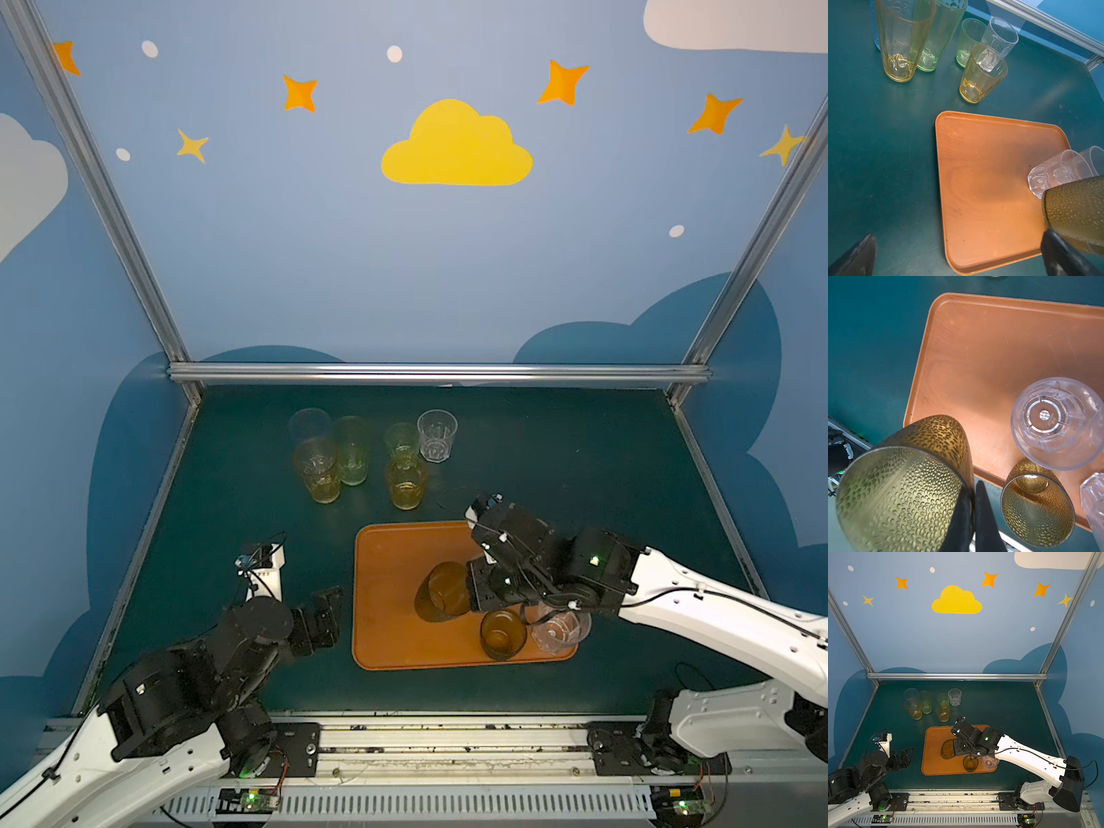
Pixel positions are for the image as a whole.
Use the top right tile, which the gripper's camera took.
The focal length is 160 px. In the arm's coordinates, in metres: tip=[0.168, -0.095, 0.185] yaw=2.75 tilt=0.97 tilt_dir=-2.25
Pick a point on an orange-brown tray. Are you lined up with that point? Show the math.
Orange-brown tray: at (980, 172)
Spot straight below the gripper: (910, 234)
Error right in the image ≈ 0.121 m
Error up in the image ≈ 0.098 m
Image right, in the arm's axes = (cos(yaw), sin(yaw)) = (cos(2.75), sin(2.75)) = (-0.924, 0.382)
Image up, in the arm's axes = (-sin(yaw), cos(yaw)) = (-0.382, -0.924)
Move = error right * image right + error up * image up = 0.121 * (-0.924, 0.382) + 0.098 * (-0.382, -0.924) = (-0.149, -0.044) m
Target = tip + move = (0.168, -0.095) + (-0.149, -0.044) = (0.019, -0.139) m
Length of the move = sqrt((-0.149)^2 + (-0.044)^2) = 0.155 m
Lined up (within 0.02 m)? 0.155 >= 0.02, so no
